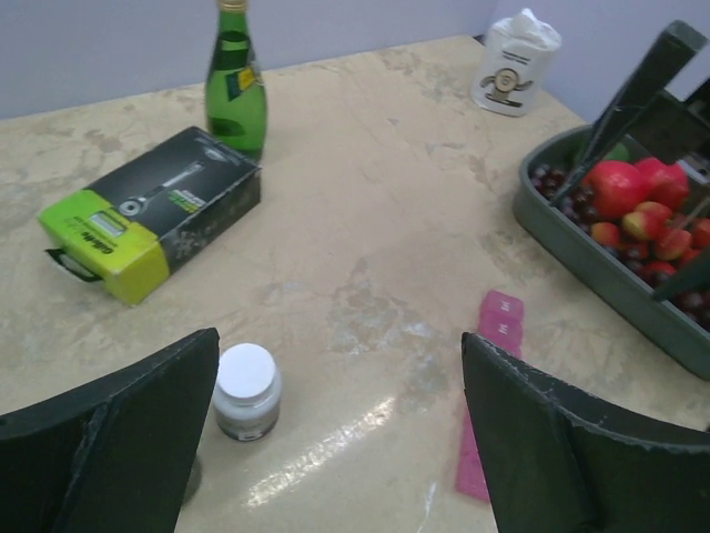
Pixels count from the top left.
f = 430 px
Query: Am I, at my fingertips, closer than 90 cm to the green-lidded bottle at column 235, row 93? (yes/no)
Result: yes
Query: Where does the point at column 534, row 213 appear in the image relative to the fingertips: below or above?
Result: above
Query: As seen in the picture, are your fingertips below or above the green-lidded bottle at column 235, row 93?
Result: below
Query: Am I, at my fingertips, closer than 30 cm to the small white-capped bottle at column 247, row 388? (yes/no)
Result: yes
